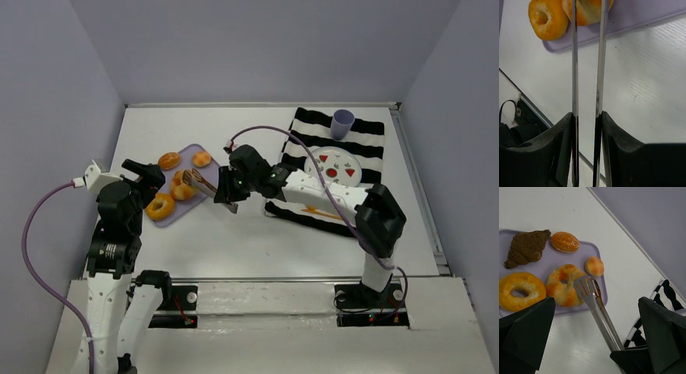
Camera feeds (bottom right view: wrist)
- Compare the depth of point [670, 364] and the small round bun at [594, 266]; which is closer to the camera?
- point [670, 364]
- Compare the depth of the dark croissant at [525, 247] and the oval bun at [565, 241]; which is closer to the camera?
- the dark croissant
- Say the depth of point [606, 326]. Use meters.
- 0.305 m
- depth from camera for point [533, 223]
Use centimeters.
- 42.2 cm
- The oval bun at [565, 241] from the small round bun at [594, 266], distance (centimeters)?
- 11.2 cm
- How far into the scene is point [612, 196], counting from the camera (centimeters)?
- 61.3 cm
